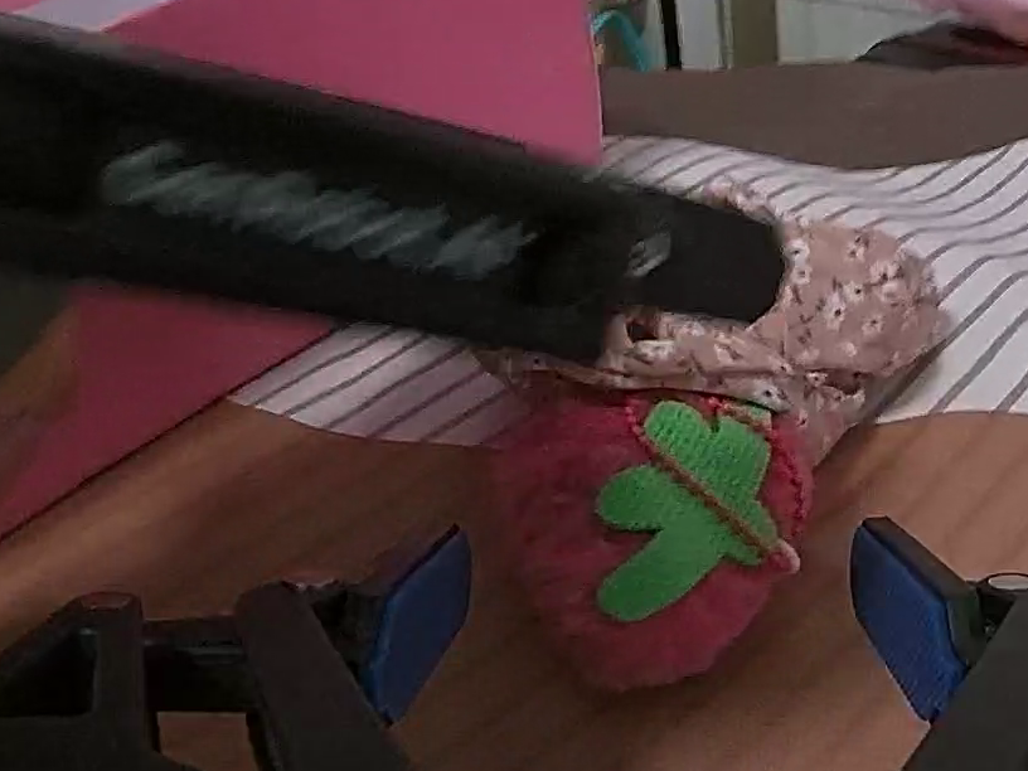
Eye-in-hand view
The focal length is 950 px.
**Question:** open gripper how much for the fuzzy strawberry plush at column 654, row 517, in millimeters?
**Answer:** about 52 mm

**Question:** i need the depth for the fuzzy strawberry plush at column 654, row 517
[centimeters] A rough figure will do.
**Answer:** about 16 cm

